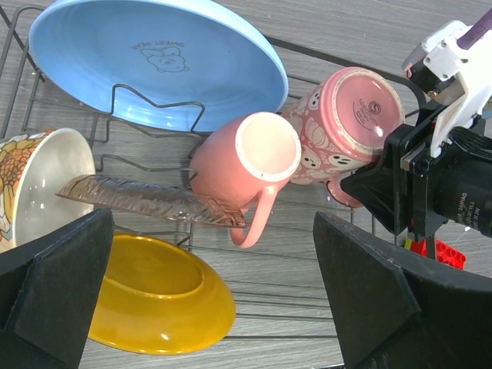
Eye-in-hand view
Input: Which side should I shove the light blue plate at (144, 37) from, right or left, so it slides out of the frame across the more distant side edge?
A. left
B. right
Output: A. left
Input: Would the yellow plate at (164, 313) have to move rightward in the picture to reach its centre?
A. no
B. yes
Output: B. yes
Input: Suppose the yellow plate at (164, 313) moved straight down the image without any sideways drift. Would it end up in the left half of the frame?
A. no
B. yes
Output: B. yes
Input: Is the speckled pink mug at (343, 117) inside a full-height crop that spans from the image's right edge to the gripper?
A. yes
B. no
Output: A. yes
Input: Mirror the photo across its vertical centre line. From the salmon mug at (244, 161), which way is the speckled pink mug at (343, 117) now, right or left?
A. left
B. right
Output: A. left
